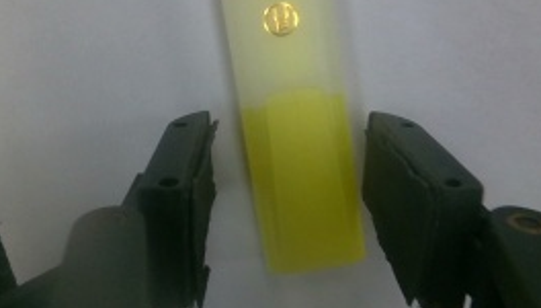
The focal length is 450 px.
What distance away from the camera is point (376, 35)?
112 mm

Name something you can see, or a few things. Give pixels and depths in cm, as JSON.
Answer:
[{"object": "yellow highlighter", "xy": [287, 68], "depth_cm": 9.0}]

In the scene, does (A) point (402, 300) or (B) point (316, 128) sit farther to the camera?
(A) point (402, 300)

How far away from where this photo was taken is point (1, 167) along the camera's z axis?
0.113m

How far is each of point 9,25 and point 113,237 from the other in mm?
75

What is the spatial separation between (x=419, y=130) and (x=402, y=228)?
21 mm

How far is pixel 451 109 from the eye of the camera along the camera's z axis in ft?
0.382

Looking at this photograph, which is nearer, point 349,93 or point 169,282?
point 169,282

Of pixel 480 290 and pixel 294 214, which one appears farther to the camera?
pixel 294 214

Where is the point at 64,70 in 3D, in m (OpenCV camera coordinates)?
(-0.052, -0.021, 0.109)

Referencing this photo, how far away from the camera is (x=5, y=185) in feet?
0.373

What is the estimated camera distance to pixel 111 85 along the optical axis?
0.363ft

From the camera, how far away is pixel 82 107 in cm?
11.1

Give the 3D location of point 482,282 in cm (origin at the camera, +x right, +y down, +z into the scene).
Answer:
(3.1, 1.9, 6.9)

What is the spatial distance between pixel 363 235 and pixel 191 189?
0.164ft

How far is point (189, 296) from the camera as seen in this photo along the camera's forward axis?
0.074 m

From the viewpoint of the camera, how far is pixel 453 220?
0.229 ft
